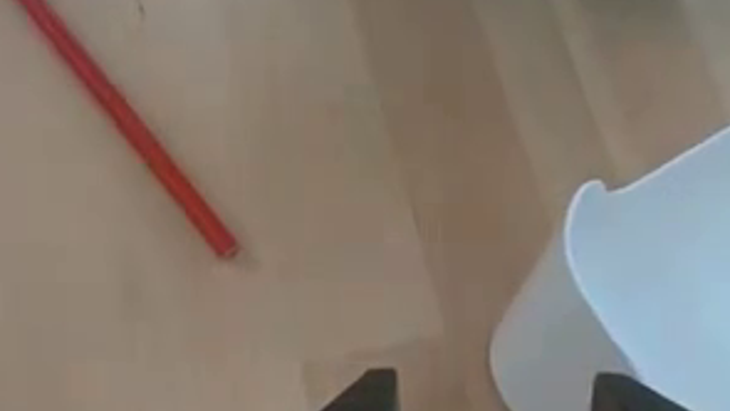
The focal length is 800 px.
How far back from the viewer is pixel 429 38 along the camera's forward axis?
1.003 feet

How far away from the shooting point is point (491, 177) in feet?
0.922

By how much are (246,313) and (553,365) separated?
0.093 metres

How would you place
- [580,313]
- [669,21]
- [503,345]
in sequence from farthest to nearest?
1. [669,21]
2. [503,345]
3. [580,313]

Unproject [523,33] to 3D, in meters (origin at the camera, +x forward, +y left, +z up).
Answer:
(0.316, -0.062, 0.066)

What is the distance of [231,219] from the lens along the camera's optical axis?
25.5 centimetres

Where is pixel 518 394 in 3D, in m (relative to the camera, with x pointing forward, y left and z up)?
(0.228, -0.045, -0.055)

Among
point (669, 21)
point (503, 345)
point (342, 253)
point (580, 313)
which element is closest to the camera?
point (580, 313)

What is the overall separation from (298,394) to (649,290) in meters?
0.124

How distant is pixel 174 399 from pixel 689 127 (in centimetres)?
21.5

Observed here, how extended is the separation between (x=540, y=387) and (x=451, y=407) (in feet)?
0.116

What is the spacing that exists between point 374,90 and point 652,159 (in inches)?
4.20

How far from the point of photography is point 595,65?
1.035 feet

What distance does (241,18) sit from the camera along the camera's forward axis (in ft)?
0.963

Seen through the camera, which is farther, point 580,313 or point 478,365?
point 478,365

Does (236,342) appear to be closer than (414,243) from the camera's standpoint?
Yes

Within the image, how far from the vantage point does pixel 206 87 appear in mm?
277

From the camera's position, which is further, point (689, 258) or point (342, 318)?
point (689, 258)

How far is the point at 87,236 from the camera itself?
244mm

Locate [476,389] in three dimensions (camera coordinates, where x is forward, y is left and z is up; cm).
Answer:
(24.2, -3.4, -5.7)

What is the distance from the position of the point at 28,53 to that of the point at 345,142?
0.343 ft

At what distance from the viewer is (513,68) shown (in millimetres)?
307

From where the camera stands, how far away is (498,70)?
0.305m
